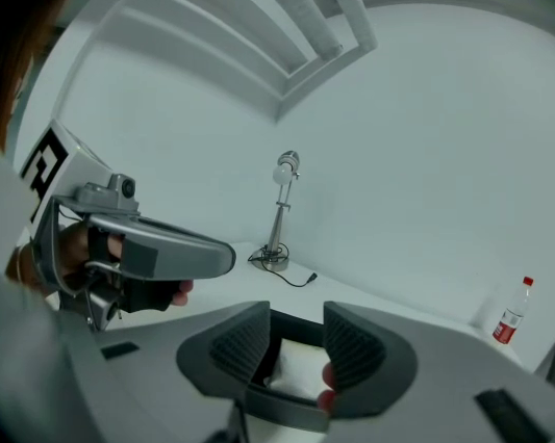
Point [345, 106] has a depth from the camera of 0.559 meters.
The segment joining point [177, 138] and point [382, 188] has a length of 0.779 meters.
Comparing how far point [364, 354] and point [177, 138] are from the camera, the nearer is point [364, 354].
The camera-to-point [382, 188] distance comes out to 0.477 meters.
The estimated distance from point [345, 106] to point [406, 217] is 0.528 meters.
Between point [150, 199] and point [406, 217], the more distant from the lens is point [150, 199].
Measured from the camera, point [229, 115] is 0.635 meters away.
